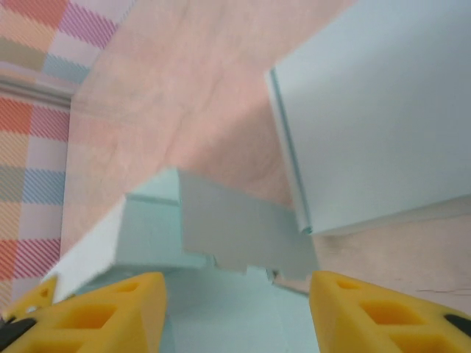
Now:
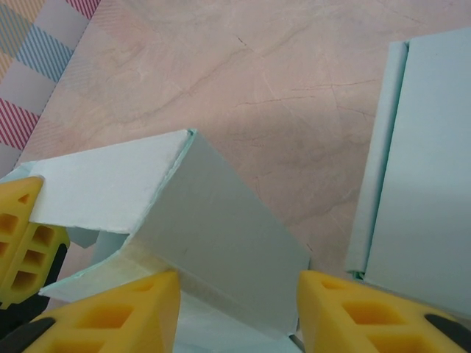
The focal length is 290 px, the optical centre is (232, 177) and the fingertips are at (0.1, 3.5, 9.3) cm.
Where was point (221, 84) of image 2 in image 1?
[184, 144]
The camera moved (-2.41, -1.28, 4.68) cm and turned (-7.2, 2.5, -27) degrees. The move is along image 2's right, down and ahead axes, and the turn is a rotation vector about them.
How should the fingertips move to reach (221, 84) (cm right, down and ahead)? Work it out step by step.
Match in image 1: (184, 144)
Lens distortion: small
Corrected for the turn = (184, 144) rotated by (7.2, -2.5, 27) degrees = (199, 85)
Disparity in x = 199 − 221 = -22 px
Pixels from centre = 199 − 232 = -33 px
Depth = (focal length × move right − pixels from centre × move ahead) ÷ disparity = (290 × (-2.41) − (-33) × 4.68) ÷ (-22) = (-698.9 − (-154.44)) ÷ (-22) = -544.46 ÷ (-22) = 24.7 cm
Right of the camera = (x − centre x) × depth ÷ focal length = (221 − 232) × 24.7 ÷ 290 = -0.9 cm
Down from the camera = (y − centre y) × depth ÷ focal length = (84 − 177) × 24.7 ÷ 290 = -7.9 cm
Offset = (right, down, depth) − fingertips = (-0.9, -7.9, 24.7) − (0.1, 3.5, 9.3) = (-1.0, -11.4, 15.4) cm
Between the fingers? no
